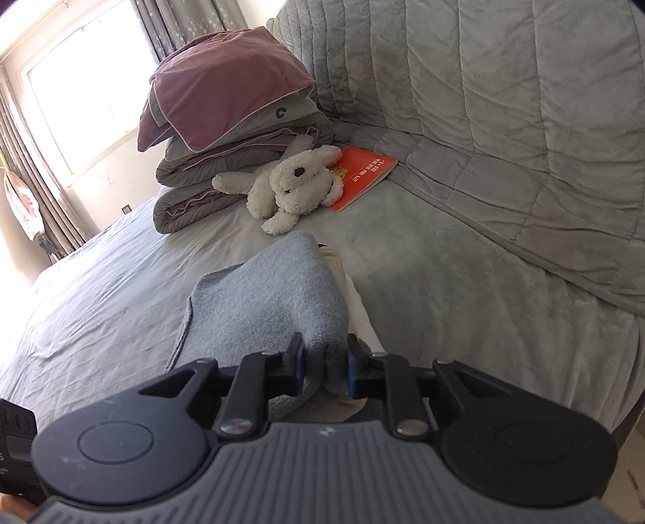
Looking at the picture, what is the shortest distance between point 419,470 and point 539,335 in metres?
0.272

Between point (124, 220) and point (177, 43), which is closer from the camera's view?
point (124, 220)

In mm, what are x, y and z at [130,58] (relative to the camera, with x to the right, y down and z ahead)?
(-1680, -1804, 1692)

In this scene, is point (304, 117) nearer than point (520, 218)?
No

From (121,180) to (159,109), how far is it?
2.207 metres

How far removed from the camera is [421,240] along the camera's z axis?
40.1cm

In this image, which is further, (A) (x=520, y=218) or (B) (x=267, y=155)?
(B) (x=267, y=155)

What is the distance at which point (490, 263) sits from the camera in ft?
1.047

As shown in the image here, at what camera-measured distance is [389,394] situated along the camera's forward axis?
70mm

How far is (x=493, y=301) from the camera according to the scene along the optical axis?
28.7 centimetres

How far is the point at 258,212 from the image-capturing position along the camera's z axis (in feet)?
2.051

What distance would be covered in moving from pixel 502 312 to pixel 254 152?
2.308 feet

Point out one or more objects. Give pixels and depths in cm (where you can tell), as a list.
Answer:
- white stuffed dog (298, 181): 54.3 cm
- quilted grey cover (503, 120): 30.2 cm
- bright window (81, 93)
- red booklet (363, 173): 57.8 cm

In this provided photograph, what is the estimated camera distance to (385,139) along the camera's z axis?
598 millimetres

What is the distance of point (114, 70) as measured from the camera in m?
1.693

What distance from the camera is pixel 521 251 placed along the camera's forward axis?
29.8cm

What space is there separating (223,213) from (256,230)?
262mm

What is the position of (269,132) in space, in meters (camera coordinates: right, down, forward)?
(-0.148, -0.361, 0.738)
